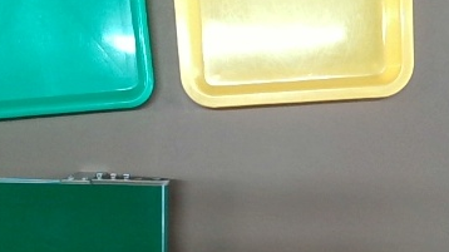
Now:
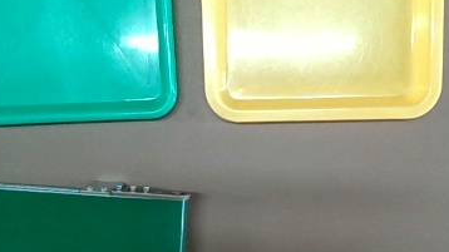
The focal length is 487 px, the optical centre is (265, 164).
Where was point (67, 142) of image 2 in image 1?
[48, 135]
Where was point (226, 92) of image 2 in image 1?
[201, 78]
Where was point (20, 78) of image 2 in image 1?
[0, 73]
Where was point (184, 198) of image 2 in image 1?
[164, 183]
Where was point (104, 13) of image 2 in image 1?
[80, 6]
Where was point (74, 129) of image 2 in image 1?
[55, 122]
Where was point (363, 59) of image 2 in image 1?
[335, 41]
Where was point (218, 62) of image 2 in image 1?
[193, 49]
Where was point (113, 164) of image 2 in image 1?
[95, 155]
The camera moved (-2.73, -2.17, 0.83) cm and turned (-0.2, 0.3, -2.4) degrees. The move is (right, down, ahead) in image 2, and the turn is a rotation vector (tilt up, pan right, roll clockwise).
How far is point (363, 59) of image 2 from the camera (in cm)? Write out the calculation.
In image 1: (335, 41)
Lens distortion: small
Without the rotation = (335, 41) rotated by (0.2, -0.3, 2.4) degrees = (338, 42)
Shift in x = 338 - 363 = -25 px
Pixels from centre = 338 - 265 = 73 px
Depth = (focal length × move right - pixels from centre × move ahead) / shift = (487 × (-2.73) - 73 × 0.83) / (-25) = (-1329.51 - 60.59) / (-25) = -1390.1 / (-25) = 55.6 cm
